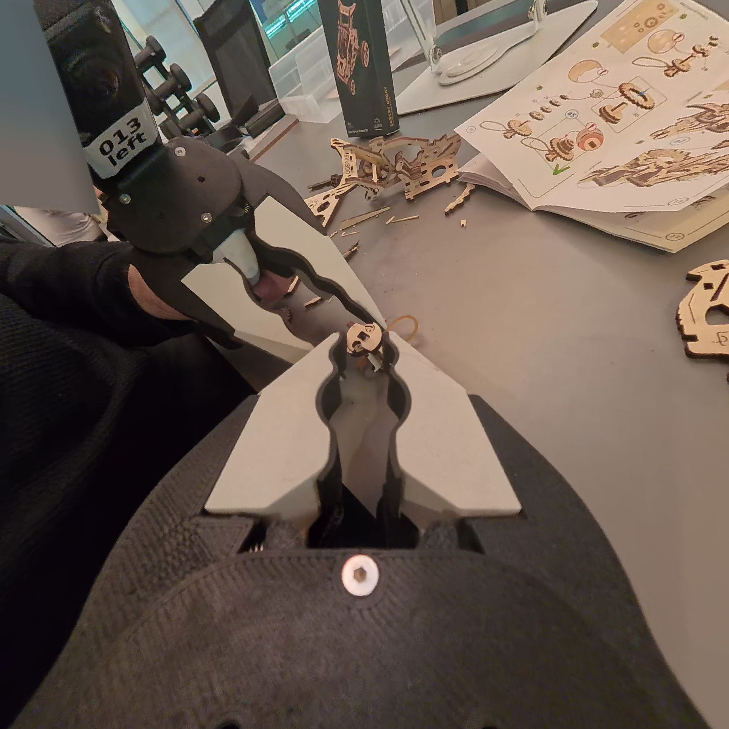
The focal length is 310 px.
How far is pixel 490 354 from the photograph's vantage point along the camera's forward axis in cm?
15.9

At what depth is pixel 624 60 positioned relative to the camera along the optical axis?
20.7 cm

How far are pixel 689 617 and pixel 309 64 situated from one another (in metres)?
0.745

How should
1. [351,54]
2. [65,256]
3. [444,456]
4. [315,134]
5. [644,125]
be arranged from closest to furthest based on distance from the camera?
[444,456] → [644,125] → [65,256] → [351,54] → [315,134]

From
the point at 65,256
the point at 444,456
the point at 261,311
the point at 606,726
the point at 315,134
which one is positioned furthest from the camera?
the point at 315,134

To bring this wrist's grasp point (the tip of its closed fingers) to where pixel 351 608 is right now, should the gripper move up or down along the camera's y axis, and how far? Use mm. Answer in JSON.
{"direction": "down", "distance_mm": 51}

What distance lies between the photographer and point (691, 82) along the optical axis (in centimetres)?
19.4

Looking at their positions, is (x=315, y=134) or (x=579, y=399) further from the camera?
(x=315, y=134)

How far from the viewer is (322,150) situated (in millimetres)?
498

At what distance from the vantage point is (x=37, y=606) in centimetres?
13.0

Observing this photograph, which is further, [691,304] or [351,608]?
[691,304]

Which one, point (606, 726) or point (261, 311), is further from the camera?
point (261, 311)

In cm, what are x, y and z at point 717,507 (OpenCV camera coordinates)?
(10.9, 4.4, 9.5)

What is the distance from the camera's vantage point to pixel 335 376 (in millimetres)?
102

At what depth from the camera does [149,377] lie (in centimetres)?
24.2

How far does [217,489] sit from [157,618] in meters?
0.024

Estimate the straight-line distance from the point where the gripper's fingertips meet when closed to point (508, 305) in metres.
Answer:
0.084

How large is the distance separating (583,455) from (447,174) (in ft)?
0.823

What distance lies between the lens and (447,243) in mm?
226

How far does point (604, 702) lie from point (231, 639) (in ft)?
0.160

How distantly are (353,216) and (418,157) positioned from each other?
0.263ft

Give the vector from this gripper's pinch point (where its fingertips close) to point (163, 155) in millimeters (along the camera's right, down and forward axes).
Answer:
(-112, -101, 17)

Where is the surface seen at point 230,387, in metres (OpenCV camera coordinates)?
(-0.112, 0.019, 0.255)

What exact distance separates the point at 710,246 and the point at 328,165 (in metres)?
0.437

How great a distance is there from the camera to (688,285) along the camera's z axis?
0.134m

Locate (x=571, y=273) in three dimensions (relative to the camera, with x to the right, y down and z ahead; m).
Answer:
(0.111, -0.049, 0.164)

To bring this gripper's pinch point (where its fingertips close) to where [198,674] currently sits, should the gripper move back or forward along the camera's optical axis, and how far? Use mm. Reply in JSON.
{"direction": "back", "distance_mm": 113}
